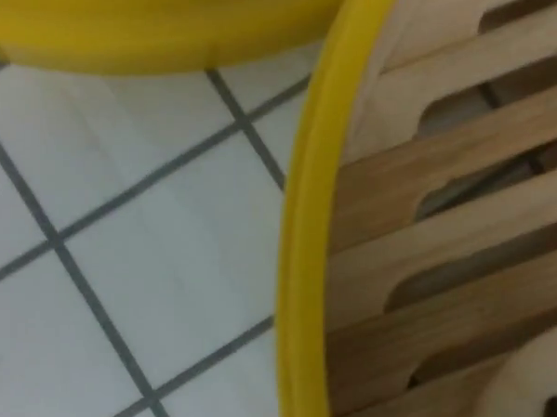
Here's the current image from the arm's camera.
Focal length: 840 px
1. depth from camera for the point at column 190, row 19
(in millimeters)
174
2. Now find how far the point at column 190, row 19 is from the point at column 124, row 213. (in millimeters)
44
3. How far away from the viewer does the point at column 104, row 241 sit (millimeters)?
185
4. What's the camera's distance to the point at column 134, row 385 (millimeters)?
180
5. Measure the point at column 129, row 37 to the point at column 207, row 244, straight line. (in millimeters)
46
